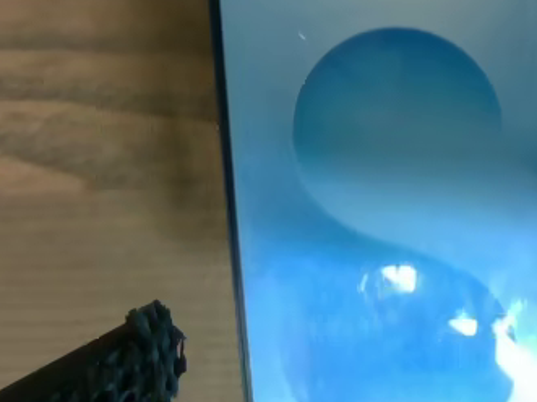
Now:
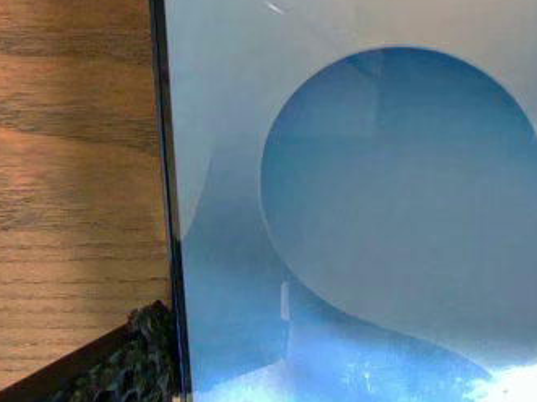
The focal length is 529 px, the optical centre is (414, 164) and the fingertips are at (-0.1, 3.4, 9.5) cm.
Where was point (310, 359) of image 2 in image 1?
[335, 272]
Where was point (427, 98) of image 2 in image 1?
[412, 65]
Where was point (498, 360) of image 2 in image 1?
[479, 264]
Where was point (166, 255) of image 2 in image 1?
[223, 200]
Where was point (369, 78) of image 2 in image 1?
[370, 53]
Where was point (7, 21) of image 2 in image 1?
[102, 30]
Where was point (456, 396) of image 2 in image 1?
[450, 291]
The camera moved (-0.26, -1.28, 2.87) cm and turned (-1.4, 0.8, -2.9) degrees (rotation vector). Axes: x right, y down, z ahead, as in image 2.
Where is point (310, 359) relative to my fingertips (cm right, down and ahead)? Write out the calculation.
Same point in image 1: (335, 272)
Lens distortion: small
With the camera's turn undone = (335, 272) rotated by (1.4, -0.8, 2.9) degrees = (323, 255)
Parallax in y = 255 - 359 = -104 px
Pixels from centre = 255 - 164 = 91 px
Depth = (focal length × move down - pixels from centre × move ahead) / parallax = (529 × (-1.28) - 91 × 2.87) / (-104) = (-677.12 - 261.17) / (-104) = -938.29 / (-104) = 9.0 cm
Right of the camera = (x - centre x) × depth / focal length = (310 - 414) × 9.0 / 529 = -1.8 cm
Down from the camera = (y - centre y) × depth / focal length = (359 - 164) × 9.0 / 529 = 3.3 cm
From the fingertips = (right, down, depth) - fingertips = (-1.8, 3.3, 9.0) - (-0.1, 3.4, 9.5) = (-1.7, -0.1, -0.5) cm
If I closed now, would that point be between the fingertips? yes
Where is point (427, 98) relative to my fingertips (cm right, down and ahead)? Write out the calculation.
Same point in image 1: (412, 65)
Lens distortion: small
With the camera's turn undone = (412, 65) rotated by (1.4, -0.8, 2.9) degrees = (410, 51)
Parallax in y = 51 - 98 = -47 px
Pixels from centre = 51 - 164 = -113 px
Depth = (focal length × move down - pixels from centre × move ahead) / parallax = (529 × (-1.28) - (-113) × 2.87) / (-47) = (-677.12 - (-324.31)) / (-47) = -352.81 / (-47) = 7.5 cm
Right of the camera = (x - centre x) × depth / focal length = (427 - 414) × 7.5 / 529 = 0.2 cm
Down from the camera = (y - centre y) × depth / focal length = (98 - 164) × 7.5 / 529 = -0.9 cm
From the fingertips = (right, down, depth) - fingertips = (0.2, -0.9, 7.5) - (-0.1, 3.4, 9.5) = (0.3, -4.3, -2.0) cm
If I closed now, would that point be between the fingertips? no
